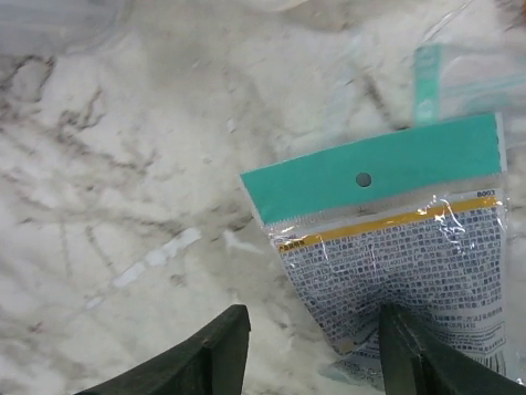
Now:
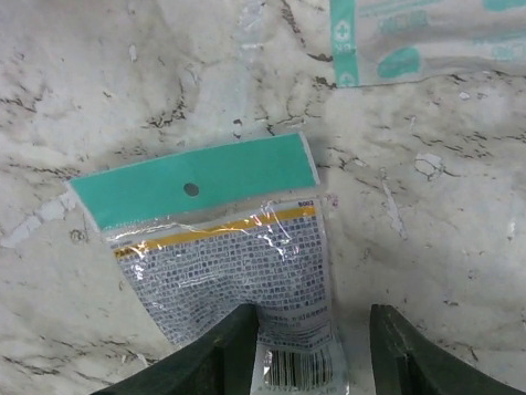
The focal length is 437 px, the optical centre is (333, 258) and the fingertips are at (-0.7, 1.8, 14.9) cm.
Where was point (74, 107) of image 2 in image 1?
[178, 171]
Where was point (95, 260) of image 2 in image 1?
[192, 301]
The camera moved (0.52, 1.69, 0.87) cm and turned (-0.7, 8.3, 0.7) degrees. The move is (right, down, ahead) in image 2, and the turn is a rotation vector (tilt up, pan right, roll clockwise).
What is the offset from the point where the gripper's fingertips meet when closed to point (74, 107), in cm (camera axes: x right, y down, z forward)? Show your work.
In image 1: (178, 171)
Lens distortion: small
With the camera's turn undone = (178, 171) rotated by (0.7, -8.3, -0.7) degrees = (101, 162)
Parallax in y = 162 − 107 = 55 px
Pixels from centre = 162 − 258 = -96 px
Depth = (focal length × move down − pixels from centre × move ahead) ÷ parallax = (437 × 1.69 − (-96) × 0.87) ÷ 55 = (738.53 − (-83.52)) ÷ 55 = 822.05 ÷ 55 = 14.9 cm
Right of the camera ≈ -9.0 cm
Down from the camera ≈ -5.2 cm
Offset = (right, down, depth) − fingertips = (-9.0, -5.2, 14.9) − (-0.7, 1.8, 14.9) = (-8.3, -7.0, 0.0) cm
If I closed now, would that point be between the fingertips? no
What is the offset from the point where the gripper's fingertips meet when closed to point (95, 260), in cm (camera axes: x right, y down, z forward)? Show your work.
In image 1: (192, 301)
Lens distortion: small
With the camera's turn undone = (192, 301) rotated by (0.7, -8.3, -0.7) degrees = (119, 300)
Parallax in y = 300 − 260 = 40 px
Pixels from centre = 300 − 258 = 42 px
Depth = (focal length × move down − pixels from centre × move ahead) ÷ parallax = (437 × 1.69 − 42 × 0.87) ÷ 40 = (738.53 − 36.54) ÷ 40 = 701.99 ÷ 40 = 17.5 cm
Right of the camera = (x − centre x) × depth ÷ focal length = (95 − 333) × 17.5 ÷ 437 = -9.5 cm
Down from the camera = (y − centre y) × depth ÷ focal length = (260 − 258) × 17.5 ÷ 437 = 0.1 cm
Offset = (right, down, depth) − fingertips = (-9.5, 0.1, 17.5) − (-0.7, 1.8, 14.9) = (-8.8, -1.7, 2.6) cm
If I closed now, would that point be between the fingertips? no
